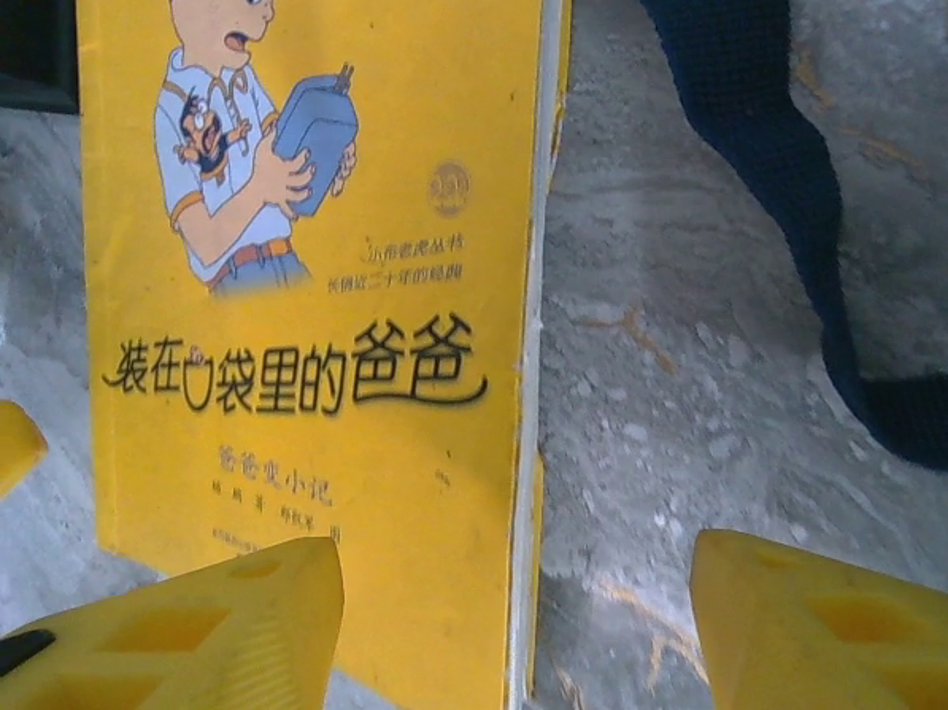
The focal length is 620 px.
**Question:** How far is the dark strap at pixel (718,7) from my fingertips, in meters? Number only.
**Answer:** 0.092

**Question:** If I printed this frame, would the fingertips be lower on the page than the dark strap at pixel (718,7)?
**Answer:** yes

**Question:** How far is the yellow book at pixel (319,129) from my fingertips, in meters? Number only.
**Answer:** 0.092

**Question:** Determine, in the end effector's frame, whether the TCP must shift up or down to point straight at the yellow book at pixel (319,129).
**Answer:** up

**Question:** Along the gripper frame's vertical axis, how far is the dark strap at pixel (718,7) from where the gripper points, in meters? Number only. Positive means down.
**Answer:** -0.076

